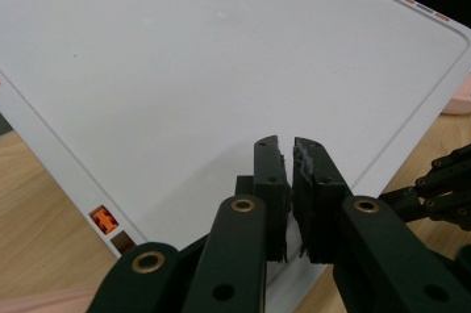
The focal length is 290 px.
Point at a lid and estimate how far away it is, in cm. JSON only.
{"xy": [176, 84], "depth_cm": 13.2}
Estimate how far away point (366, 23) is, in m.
0.183
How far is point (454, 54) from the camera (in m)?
0.173
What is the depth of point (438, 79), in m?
0.157
